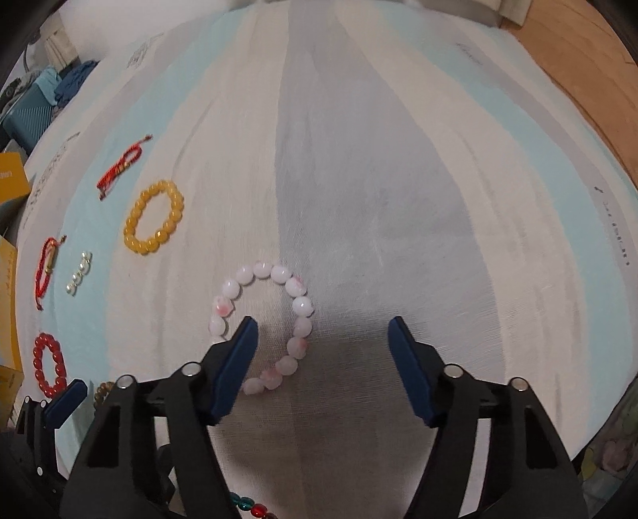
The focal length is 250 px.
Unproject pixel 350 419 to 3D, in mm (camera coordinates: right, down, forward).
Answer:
(14, 91, 118)

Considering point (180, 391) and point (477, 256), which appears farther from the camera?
point (477, 256)

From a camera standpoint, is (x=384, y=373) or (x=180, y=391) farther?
(x=384, y=373)

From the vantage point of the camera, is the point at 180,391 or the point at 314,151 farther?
the point at 314,151

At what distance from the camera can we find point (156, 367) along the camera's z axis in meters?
0.12

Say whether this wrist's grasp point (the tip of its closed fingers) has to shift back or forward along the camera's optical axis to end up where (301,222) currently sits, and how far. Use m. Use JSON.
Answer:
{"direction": "forward", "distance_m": 0.034}

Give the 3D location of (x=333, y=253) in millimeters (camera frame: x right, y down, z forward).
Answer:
(5, -4, 155)

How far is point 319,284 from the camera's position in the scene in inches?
5.80

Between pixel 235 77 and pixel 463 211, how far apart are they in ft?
1.15

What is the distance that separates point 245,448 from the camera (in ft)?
0.35

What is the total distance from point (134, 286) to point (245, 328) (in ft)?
0.38

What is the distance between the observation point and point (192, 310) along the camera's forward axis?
137 millimetres

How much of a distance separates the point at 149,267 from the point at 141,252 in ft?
0.05

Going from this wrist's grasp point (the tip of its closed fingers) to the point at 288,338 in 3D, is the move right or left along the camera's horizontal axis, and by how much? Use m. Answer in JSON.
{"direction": "left", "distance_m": 0.023}

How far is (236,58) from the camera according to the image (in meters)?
0.31

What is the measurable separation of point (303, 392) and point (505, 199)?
23.2cm

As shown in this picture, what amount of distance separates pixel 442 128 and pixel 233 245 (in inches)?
9.37

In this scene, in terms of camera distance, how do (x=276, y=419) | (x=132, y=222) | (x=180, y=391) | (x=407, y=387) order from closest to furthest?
(x=180, y=391)
(x=407, y=387)
(x=276, y=419)
(x=132, y=222)

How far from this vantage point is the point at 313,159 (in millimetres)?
187

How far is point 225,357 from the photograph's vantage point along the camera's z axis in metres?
0.08

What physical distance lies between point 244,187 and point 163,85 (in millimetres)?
371

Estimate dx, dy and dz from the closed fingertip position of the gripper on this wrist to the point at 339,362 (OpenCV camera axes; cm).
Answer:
(0.7, 2.2, 0.1)

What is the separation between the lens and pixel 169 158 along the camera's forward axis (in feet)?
0.63

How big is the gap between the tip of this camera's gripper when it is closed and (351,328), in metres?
0.02

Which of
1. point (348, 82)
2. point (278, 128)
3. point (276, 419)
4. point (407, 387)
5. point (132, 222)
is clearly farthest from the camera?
point (348, 82)

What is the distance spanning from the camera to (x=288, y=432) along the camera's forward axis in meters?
0.11

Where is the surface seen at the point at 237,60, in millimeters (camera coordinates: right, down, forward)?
(-157, -352, 306)
